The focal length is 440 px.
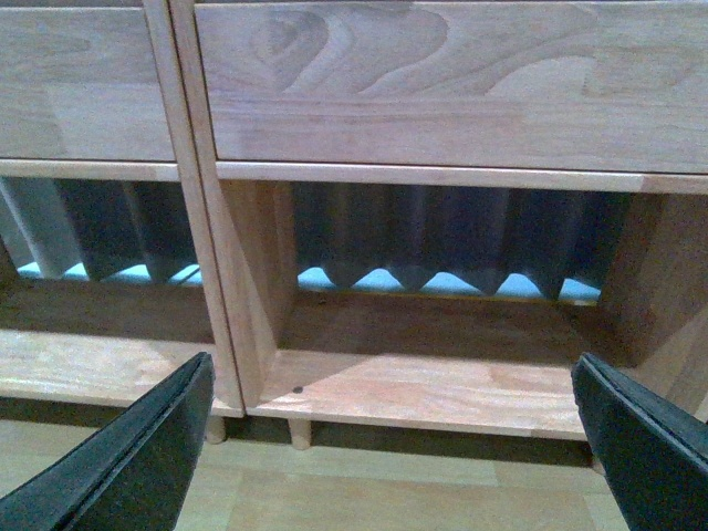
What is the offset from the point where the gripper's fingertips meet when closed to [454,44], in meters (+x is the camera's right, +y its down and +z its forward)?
(0.073, -0.205, 0.252)

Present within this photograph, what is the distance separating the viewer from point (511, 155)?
397 mm

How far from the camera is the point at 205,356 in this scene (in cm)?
9.7

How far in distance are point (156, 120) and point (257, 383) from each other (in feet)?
1.245

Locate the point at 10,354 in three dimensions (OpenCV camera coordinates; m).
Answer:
(-0.577, 0.141, 0.732)

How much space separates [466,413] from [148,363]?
0.506 m

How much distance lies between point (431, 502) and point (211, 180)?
54.6 cm

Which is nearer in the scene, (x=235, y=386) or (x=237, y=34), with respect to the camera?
(x=237, y=34)

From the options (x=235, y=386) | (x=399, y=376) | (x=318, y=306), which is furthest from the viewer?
(x=318, y=306)

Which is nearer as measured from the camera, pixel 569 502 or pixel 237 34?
pixel 237 34

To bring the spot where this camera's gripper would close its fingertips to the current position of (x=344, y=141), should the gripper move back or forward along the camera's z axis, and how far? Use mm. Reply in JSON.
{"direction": "forward", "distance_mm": 302}

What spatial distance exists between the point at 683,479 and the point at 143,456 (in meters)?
0.089

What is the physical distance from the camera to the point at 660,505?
7.6 cm

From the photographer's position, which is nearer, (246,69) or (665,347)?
(246,69)

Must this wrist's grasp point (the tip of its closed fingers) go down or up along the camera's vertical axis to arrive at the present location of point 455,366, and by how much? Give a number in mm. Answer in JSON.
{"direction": "down", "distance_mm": 132}

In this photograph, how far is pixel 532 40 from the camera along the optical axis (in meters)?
0.347

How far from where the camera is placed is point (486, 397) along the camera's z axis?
65.3 centimetres

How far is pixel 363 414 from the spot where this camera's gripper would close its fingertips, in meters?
0.558

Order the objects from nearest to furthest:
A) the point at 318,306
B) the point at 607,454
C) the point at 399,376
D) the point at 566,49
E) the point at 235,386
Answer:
the point at 607,454
the point at 566,49
the point at 235,386
the point at 399,376
the point at 318,306

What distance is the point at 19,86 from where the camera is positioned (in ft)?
1.342

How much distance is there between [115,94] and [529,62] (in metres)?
0.366

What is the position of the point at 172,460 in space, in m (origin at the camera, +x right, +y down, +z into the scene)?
(-0.034, 0.036, 0.082)

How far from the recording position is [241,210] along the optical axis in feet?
1.645

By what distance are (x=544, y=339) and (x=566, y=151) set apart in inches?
18.69

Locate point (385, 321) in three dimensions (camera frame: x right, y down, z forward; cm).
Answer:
(5.8, 9.3, 81.7)

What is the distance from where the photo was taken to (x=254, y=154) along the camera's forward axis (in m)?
0.420

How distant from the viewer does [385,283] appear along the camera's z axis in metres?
0.885
